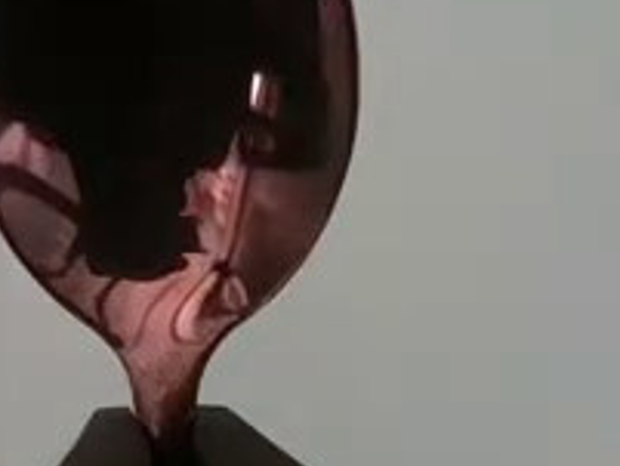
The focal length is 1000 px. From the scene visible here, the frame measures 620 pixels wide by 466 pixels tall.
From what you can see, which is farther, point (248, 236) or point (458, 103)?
point (458, 103)

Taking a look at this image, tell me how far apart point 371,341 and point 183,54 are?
0.17 meters

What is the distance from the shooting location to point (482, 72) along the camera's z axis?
281 millimetres

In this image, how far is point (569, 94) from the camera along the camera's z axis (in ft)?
0.92

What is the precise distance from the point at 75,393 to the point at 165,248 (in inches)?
6.50

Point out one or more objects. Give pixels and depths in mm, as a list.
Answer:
- black spoon [155,54]: 94 mm

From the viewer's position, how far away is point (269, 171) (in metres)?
0.10

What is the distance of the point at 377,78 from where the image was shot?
27.7cm

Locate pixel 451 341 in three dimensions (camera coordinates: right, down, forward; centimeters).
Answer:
(3.3, 2.7, 26.3)

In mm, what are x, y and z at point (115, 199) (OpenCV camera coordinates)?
(-19, -3, 95)

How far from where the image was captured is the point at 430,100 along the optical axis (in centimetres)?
27.7

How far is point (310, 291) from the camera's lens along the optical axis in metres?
0.26

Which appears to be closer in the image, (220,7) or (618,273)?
(220,7)

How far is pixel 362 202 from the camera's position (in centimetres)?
26.9

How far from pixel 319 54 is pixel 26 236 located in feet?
0.11

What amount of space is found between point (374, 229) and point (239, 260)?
17.2 cm

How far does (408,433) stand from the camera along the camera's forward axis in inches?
10.09

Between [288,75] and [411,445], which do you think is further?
[411,445]
